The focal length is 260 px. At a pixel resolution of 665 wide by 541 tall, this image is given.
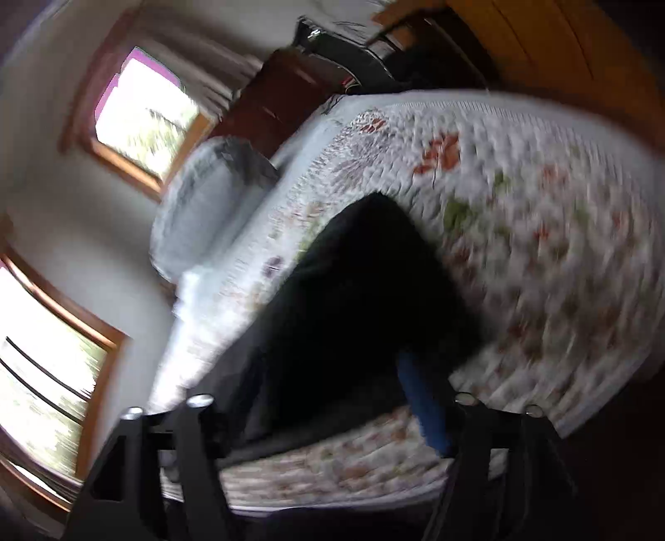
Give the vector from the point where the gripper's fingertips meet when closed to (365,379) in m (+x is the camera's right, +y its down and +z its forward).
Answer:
(0.023, 0.032, 0.045)

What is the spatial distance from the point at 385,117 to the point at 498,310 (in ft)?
1.595

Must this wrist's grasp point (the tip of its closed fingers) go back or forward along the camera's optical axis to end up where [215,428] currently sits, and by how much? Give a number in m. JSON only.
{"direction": "back", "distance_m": 0.061}

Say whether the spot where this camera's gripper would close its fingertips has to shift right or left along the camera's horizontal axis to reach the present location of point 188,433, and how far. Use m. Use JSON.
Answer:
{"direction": "left", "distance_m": 0.043}

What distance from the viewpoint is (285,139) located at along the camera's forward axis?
5.456 feet

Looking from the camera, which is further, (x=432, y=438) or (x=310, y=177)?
(x=310, y=177)

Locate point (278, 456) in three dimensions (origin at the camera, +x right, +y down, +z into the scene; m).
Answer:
(-0.055, 0.178, 0.217)

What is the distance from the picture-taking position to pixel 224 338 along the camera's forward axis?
632 millimetres

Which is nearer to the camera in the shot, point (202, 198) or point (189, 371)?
point (189, 371)

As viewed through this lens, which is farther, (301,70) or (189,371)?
(301,70)

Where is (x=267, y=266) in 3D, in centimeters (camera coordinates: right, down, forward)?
(-13.5, -3.7, 52.8)

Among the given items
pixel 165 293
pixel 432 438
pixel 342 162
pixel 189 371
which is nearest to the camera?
pixel 432 438

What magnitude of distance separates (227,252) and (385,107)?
0.953m

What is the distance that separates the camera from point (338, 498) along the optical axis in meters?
0.145

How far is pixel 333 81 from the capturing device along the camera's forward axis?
144.7cm

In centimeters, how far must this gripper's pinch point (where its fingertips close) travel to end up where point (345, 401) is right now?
7.5

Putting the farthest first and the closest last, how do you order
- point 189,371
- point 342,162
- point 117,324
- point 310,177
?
point 117,324, point 189,371, point 310,177, point 342,162

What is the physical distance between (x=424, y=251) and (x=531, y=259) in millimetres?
86

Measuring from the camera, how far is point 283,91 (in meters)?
1.453

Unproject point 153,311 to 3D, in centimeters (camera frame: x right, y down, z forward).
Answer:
(-163.4, 25.5, 193.2)

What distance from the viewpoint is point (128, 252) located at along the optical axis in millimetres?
2016

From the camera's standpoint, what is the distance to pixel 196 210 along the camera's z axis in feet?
3.326

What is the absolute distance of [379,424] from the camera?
161mm

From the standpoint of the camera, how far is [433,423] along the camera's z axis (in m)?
0.068

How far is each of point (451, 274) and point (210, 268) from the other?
1.285 m

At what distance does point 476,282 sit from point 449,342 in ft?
0.141
